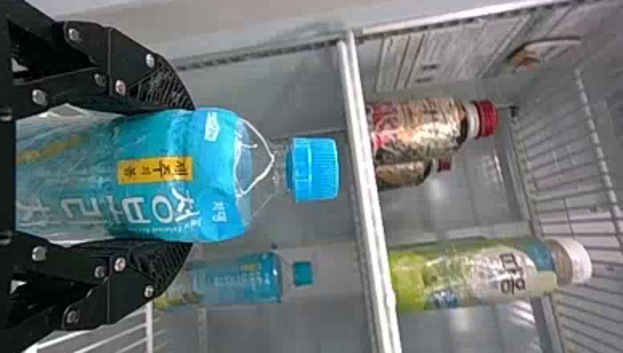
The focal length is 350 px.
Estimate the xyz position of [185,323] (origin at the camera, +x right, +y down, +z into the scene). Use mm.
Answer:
(-205, 239, 564)

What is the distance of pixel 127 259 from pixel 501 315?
60.2 centimetres

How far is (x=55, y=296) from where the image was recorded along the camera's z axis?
10.7cm

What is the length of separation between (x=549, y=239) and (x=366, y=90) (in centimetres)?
26.4

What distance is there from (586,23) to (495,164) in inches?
11.28

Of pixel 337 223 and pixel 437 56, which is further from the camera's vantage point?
pixel 337 223

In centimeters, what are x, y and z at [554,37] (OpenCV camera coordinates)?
(26.2, -15.0, 37.4)

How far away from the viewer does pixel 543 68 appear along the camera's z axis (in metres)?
0.441

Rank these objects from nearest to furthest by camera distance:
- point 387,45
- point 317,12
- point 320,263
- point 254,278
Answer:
point 317,12 < point 387,45 < point 254,278 < point 320,263

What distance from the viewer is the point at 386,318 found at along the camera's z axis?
9.89 inches

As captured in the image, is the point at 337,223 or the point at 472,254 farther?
the point at 337,223

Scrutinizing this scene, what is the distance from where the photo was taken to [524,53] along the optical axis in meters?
0.399

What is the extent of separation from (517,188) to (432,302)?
382mm

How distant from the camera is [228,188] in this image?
0.501 ft

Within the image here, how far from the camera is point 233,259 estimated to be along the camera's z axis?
448 millimetres

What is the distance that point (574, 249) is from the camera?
30.4cm

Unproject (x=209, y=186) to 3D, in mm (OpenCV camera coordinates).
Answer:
(-44, 5, 151)

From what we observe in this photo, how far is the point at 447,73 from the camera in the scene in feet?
1.417

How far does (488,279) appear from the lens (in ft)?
0.971

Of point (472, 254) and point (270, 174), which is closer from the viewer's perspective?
point (270, 174)

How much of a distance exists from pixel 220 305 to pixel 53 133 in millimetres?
337

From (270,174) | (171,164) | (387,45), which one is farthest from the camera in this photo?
(387,45)

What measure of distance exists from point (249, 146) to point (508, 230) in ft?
1.809
